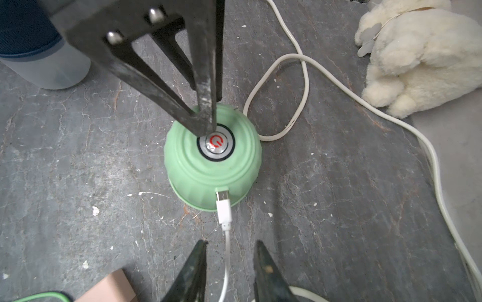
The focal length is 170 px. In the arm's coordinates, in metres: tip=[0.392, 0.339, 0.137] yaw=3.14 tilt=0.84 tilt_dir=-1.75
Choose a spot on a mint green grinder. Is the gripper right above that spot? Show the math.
Mint green grinder: at (211, 164)
Where the gripper would land: (213, 232)
Error right in the picture ≈ -0.014 m
Error up in the picture ≈ 0.049 m
Picture right, in the arm's axes = (cos(yaw), sin(yaw)) = (cos(3.14), sin(3.14)) = (-1.000, 0.002)
Picture up, in the arm's axes = (-sin(yaw), cos(yaw)) = (-0.002, -1.000)
Move = error right · picture right + error up · picture up = -0.014 · (-1.000, 0.002) + 0.049 · (-0.002, -1.000) = (0.014, -0.049) m
New position = tip + move = (0.392, 0.339) + (0.014, -0.049) = (0.406, 0.290) m
Distance to move = √(0.014² + (-0.049)²) = 0.051 m
Lined up (within 0.02 m)? 0.051 ≥ 0.02, so no
